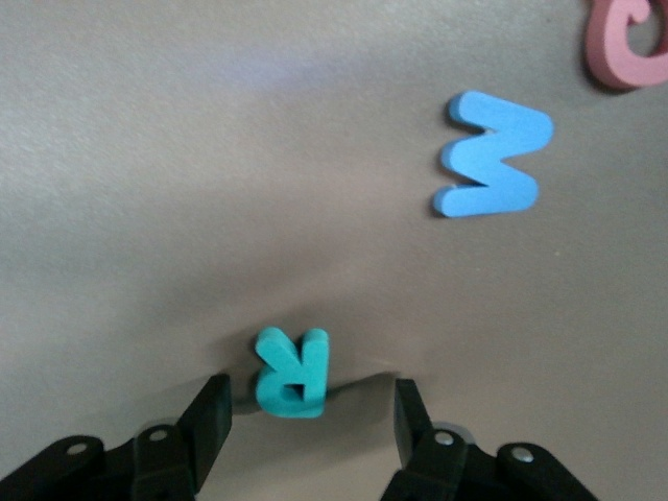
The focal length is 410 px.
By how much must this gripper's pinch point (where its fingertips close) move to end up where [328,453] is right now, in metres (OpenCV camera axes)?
(0.007, 0.020, 0.002)

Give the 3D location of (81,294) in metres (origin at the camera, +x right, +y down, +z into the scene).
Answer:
(-0.086, 0.013, 0.136)

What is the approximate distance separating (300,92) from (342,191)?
33 millimetres

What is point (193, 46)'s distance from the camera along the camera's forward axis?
0.378ft

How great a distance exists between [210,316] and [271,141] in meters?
0.064

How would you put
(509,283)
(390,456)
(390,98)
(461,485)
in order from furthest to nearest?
1. (390,456)
2. (509,283)
3. (390,98)
4. (461,485)

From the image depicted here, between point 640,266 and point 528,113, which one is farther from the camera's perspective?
point 640,266

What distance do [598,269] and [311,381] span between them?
0.114 metres

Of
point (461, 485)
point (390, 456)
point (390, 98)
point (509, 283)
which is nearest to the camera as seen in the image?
point (461, 485)

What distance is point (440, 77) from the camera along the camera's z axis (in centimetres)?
12.4

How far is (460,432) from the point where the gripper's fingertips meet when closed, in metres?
0.063

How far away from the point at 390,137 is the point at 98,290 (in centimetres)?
11.0

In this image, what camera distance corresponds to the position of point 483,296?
149 mm

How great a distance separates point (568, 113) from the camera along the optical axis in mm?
130

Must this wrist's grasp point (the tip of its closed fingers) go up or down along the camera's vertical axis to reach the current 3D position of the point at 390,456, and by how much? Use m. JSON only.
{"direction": "down", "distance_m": 0.023}

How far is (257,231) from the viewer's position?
5.28 inches

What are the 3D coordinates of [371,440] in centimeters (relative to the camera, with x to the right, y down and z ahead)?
(1.4, 7.7, 16.6)

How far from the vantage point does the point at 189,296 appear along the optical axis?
0.457 feet

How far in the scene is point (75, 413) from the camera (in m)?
0.150

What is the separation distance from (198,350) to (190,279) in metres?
0.028

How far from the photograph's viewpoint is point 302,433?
0.531 ft

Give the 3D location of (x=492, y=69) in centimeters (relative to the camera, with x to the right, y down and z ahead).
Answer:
(4.8, -5.7, 12.4)

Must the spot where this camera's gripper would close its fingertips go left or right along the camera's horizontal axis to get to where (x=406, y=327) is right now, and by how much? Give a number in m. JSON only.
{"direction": "right", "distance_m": 0.036}

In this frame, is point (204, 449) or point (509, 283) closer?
point (204, 449)

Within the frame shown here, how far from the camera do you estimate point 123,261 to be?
133 millimetres

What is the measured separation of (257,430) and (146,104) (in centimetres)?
12.4

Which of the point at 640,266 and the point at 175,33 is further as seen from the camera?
the point at 640,266
